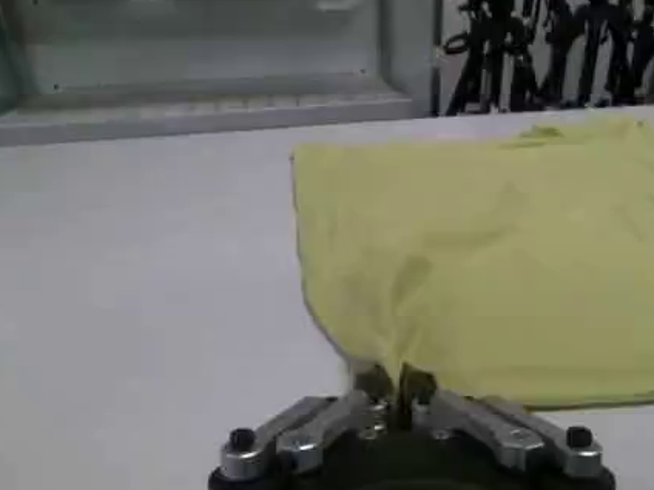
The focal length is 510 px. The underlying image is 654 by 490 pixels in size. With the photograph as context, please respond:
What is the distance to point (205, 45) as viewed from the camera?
4.450 feet

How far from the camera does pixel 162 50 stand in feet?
4.445

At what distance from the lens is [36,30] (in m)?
1.308

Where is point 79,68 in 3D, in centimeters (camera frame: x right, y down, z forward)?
(-62.4, -44.6, 134.6)

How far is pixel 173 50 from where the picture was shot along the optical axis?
1343 mm

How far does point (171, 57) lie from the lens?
4.462 feet

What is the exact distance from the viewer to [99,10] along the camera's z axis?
1.304m

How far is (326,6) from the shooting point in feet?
4.459

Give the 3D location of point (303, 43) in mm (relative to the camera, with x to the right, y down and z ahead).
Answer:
(-61, -536, 1382)

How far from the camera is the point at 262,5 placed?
4.395 ft

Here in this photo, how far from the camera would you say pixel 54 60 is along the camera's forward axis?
1.339m

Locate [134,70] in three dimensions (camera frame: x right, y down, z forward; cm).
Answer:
(-49.1, -45.0, 136.0)
